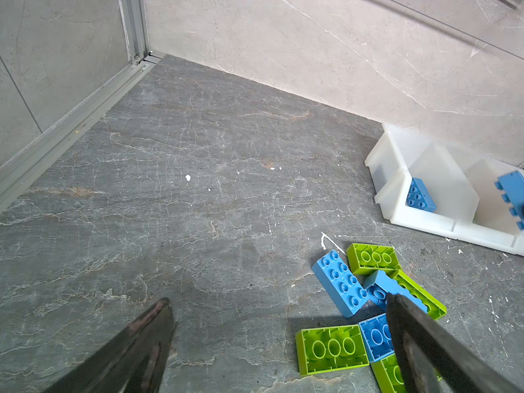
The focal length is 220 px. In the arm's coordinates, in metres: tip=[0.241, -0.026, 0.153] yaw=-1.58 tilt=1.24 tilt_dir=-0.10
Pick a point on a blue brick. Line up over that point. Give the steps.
Blue brick: pixel (511, 183)
Where the gripper would land: (238, 365)
Offset right in the picture ≈ 0.288 m
Offset up in the picture ≈ 0.152 m
Picture right, in the arm's axes = (cos(yaw), sin(yaw)) = (cos(-1.58), sin(-1.58)) = (-0.009, -1.000)
Picture up, in the arm's axes = (-sin(yaw), cos(yaw)) = (1.000, -0.009)
Move = offset right × picture right + offset up × picture up = 0.288 × (-0.009, -1.000) + 0.152 × (1.000, -0.009) = (0.149, -0.289) m
New position = tip + move = (0.241, -0.026) + (0.149, -0.289) = (0.390, -0.315) m
Length of the move = √(0.149² + (-0.289)²) = 0.325 m
Lined up before the move (within 0.02 m)? 0.325 ≥ 0.02, so no
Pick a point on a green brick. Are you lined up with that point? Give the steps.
Green brick: pixel (330, 348)
Where the gripper would land: (238, 365)
Offset right in the picture ≈ 0.085 m
Offset up in the picture ≈ 0.012 m
Picture right, in the arm's axes = (cos(yaw), sin(yaw)) = (cos(-1.58), sin(-1.58)) = (-0.009, -1.000)
Picture up, in the arm's axes = (-sin(yaw), cos(yaw)) = (1.000, -0.009)
Move = offset right × picture right + offset up × picture up = 0.085 × (-0.009, -1.000) + 0.012 × (1.000, -0.009) = (0.011, -0.085) m
New position = tip + move = (0.241, -0.026) + (0.011, -0.085) = (0.252, -0.111) m
Length of the move = √(0.011² + (-0.085)²) = 0.086 m
Lined up (within 0.02 m)? 0.086 ≥ 0.02, so no
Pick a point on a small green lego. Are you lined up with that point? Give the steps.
Small green lego: pixel (437, 310)
Where the gripper would land: (238, 365)
Offset right in the picture ≈ 0.219 m
Offset up in the picture ≈ 0.048 m
Picture right, in the arm's axes = (cos(yaw), sin(yaw)) = (cos(-1.58), sin(-1.58)) = (-0.009, -1.000)
Picture up, in the arm's axes = (-sin(yaw), cos(yaw)) = (1.000, -0.009)
Move = offset right × picture right + offset up × picture up = 0.219 × (-0.009, -1.000) + 0.048 × (1.000, -0.009) = (0.046, -0.219) m
New position = tip + move = (0.241, -0.026) + (0.046, -0.219) = (0.287, -0.245) m
Length of the move = √(0.046² + (-0.219)²) = 0.224 m
Lined up (within 0.02 m)? 0.224 ≥ 0.02, so no
